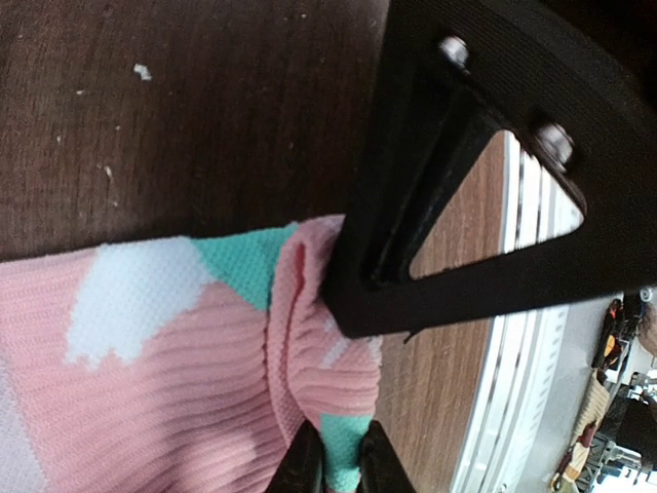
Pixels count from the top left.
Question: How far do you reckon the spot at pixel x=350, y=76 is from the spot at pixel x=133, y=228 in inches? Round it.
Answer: Around 3 inches, point to point.

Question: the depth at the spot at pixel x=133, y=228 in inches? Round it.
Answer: The spot at pixel x=133, y=228 sits about 3 inches away.

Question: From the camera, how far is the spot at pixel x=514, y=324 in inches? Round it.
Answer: Somewhere near 7 inches.

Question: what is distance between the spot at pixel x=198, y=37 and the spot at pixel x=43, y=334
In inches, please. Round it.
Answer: Approximately 3 inches.

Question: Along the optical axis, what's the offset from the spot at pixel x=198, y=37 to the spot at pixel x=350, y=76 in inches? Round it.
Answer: Depth difference is 1 inch.

